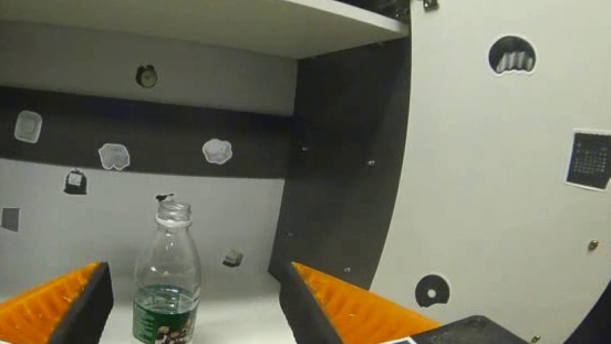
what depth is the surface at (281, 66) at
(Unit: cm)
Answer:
54.2
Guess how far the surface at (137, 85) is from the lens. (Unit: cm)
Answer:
43.6
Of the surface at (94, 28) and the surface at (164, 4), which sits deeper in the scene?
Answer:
surface at (94, 28)
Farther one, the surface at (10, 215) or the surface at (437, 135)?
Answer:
surface at (10, 215)
